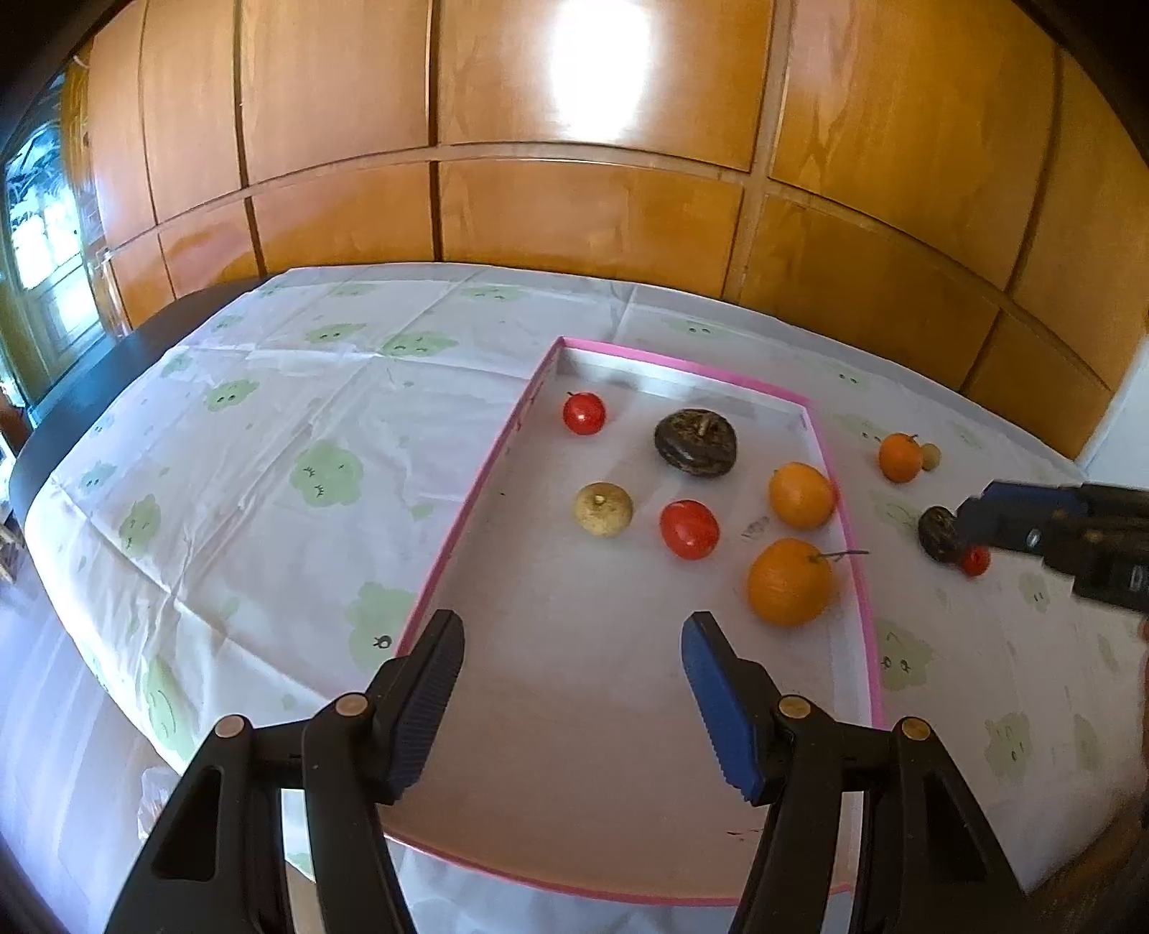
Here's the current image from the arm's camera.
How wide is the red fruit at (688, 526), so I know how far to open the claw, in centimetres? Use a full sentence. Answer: The span of the red fruit at (688, 526) from edge to edge is 3.0 centimetres.
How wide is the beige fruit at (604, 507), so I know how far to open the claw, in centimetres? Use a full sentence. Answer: The span of the beige fruit at (604, 507) from edge to edge is 2.8 centimetres.
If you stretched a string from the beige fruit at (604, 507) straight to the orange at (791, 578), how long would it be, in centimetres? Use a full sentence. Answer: The actual distance between the beige fruit at (604, 507) and the orange at (791, 578) is close to 9.0 centimetres.
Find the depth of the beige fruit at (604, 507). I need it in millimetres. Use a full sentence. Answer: Along the camera's viewing axis, the beige fruit at (604, 507) is 200 millimetres out.
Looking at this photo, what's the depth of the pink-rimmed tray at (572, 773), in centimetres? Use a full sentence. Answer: From where the picture was taken, the pink-rimmed tray at (572, 773) is about 14.2 centimetres away.
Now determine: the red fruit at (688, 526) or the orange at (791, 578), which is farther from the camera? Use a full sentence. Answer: Between the red fruit at (688, 526) and the orange at (791, 578), the more distant from the lens is the red fruit.
